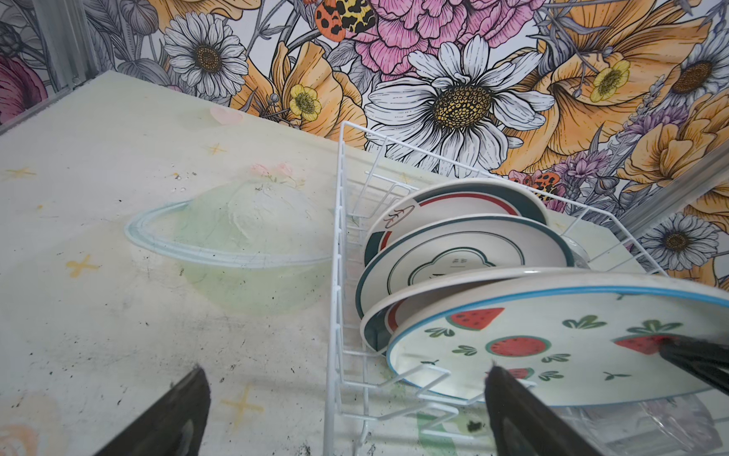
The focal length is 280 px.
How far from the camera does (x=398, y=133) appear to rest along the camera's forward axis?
0.561m

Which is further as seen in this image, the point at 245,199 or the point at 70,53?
the point at 70,53

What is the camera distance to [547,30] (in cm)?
46.2

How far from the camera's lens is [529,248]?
0.237 meters

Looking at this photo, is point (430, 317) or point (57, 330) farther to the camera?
point (57, 330)

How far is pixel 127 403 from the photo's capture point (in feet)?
0.628

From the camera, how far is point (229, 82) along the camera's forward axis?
0.477 metres

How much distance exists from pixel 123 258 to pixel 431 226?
28.1cm

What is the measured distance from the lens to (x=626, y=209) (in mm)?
737

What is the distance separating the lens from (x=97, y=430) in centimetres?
17.8

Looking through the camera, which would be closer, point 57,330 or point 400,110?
point 57,330

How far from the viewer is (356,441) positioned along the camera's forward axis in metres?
0.236

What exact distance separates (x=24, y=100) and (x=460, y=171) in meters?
0.738

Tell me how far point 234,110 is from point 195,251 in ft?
0.980

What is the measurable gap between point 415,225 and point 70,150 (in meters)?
0.401

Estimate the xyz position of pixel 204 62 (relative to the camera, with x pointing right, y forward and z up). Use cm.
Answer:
(-26.8, 45.5, 25.9)

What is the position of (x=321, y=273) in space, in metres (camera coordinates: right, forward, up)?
(-0.052, 0.330, -0.050)

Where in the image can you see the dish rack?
[340, 226]
